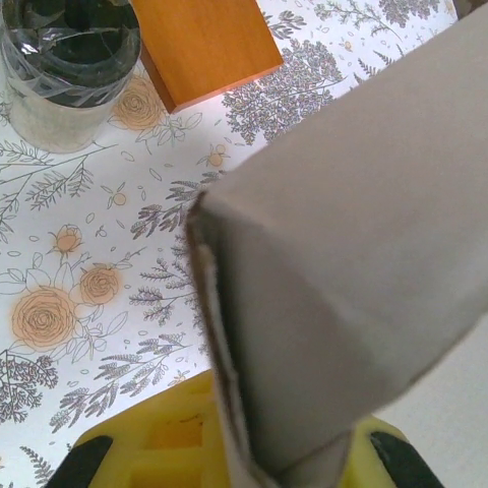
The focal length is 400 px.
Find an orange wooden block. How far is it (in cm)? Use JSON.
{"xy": [206, 48], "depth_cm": 32.0}
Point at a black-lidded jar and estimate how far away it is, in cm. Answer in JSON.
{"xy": [71, 51], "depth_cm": 18.0}
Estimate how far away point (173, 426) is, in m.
0.072
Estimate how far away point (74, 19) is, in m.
0.178
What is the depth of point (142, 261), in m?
0.301
